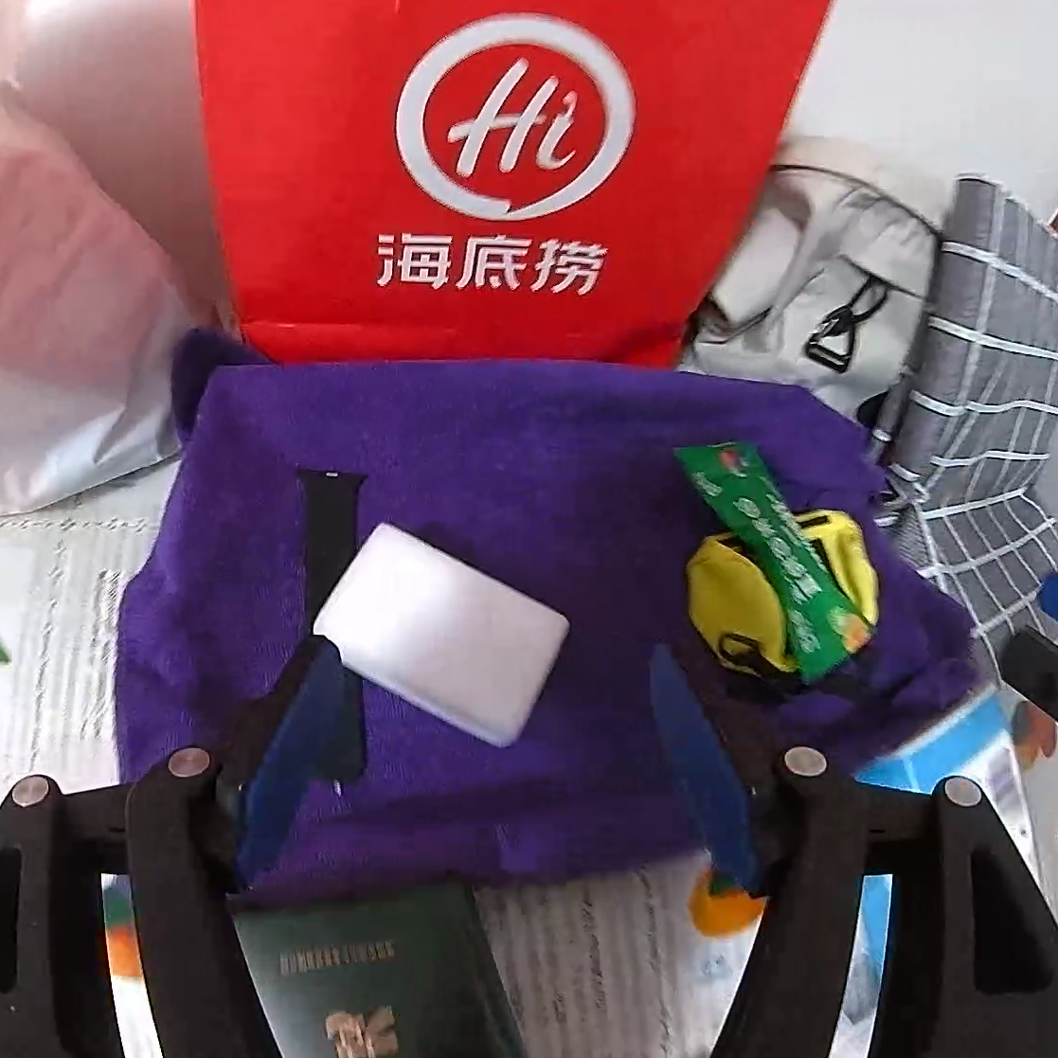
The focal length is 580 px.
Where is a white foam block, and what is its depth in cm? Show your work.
Position in the image: (413, 618)
Edges: (340, 581), (541, 687)
Apparent size = sqrt((541 - 340)**2 + (687 - 581)**2) = 227 px
Real size ~ 8.0 cm
Distance from the camera = focal length * real size / apparent size = 580 * 8.0 / 227 = 20.4 cm
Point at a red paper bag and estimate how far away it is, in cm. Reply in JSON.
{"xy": [497, 84], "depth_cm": 16.3}
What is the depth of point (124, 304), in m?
0.195
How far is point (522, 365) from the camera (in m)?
0.274
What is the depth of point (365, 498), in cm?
25.6
